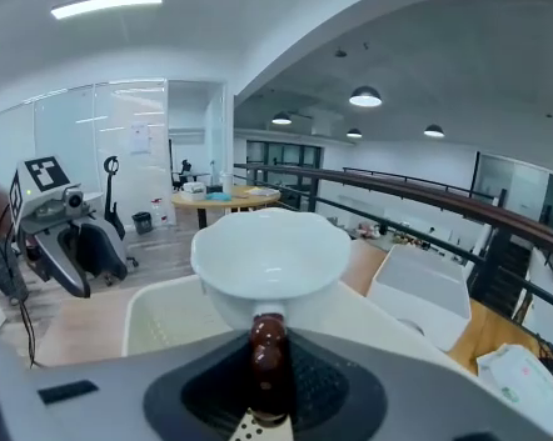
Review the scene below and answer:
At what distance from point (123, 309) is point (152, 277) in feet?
5.263

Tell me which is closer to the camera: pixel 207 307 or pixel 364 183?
pixel 207 307

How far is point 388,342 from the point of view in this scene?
165 millimetres

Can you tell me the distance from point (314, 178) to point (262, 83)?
1.795 m

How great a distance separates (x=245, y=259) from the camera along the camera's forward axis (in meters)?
0.147

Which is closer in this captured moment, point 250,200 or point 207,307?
point 207,307

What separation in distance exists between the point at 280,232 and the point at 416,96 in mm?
5570

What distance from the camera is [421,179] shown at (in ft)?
15.561

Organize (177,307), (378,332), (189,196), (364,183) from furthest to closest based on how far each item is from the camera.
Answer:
1. (189,196)
2. (364,183)
3. (177,307)
4. (378,332)

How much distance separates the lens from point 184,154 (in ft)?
15.836

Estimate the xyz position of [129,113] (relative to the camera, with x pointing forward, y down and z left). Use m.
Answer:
(2.204, -1.673, 2.187)

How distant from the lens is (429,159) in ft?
14.547

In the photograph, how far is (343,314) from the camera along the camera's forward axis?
0.722ft

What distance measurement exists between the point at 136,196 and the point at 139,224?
445 millimetres

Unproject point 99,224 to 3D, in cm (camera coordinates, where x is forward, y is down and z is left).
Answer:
(19.7, 0.1, 24.0)

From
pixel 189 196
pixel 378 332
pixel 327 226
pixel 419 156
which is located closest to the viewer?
pixel 327 226

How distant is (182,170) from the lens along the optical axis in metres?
4.890

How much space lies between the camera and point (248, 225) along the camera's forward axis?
5.99 inches

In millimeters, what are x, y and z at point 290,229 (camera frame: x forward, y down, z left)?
(154, 7, -12)

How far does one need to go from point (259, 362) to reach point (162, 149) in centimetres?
326.0

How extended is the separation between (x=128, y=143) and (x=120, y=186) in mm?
680

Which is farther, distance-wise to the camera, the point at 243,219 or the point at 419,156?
the point at 419,156

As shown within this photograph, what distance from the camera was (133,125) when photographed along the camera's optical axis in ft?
7.469
